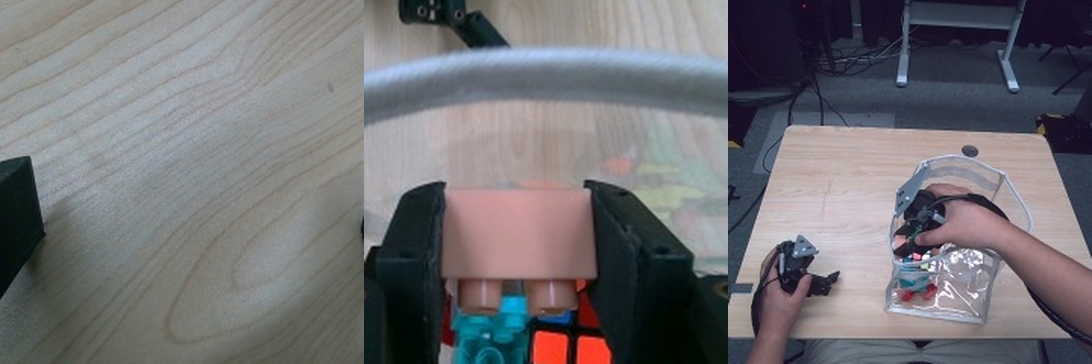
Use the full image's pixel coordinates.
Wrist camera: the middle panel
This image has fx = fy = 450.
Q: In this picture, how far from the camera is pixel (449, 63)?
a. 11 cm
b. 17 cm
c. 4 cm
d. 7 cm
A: d
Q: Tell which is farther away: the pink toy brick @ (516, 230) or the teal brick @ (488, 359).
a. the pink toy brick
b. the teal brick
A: b
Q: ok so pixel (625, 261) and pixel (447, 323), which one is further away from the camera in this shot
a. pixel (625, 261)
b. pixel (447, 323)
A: b
